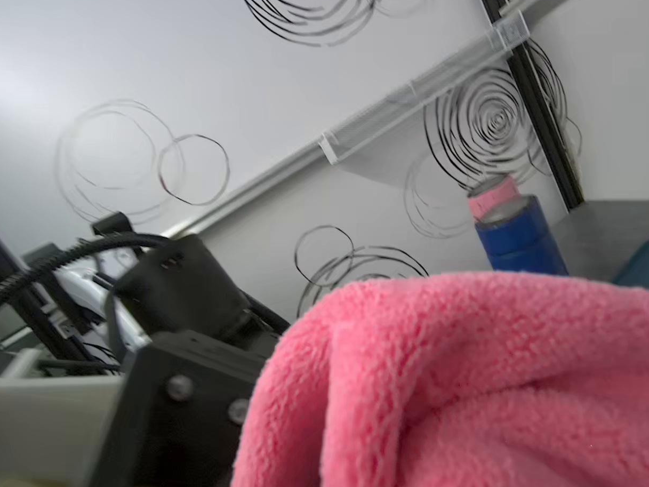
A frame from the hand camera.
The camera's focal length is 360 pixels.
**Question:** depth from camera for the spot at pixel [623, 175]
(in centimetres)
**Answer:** I'd say 64.8 centimetres.

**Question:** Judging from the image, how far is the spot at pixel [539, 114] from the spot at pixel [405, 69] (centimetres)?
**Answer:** Estimated: 32.4 centimetres.

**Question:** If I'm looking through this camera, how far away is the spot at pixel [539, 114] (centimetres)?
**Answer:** 74.8 centimetres, roughly.

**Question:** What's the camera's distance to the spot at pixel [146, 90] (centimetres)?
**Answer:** Approximately 69.3 centimetres.

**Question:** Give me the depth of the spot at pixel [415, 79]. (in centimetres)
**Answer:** It's 68.9 centimetres away.

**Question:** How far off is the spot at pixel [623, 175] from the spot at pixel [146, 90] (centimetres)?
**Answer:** It's about 92.5 centimetres.

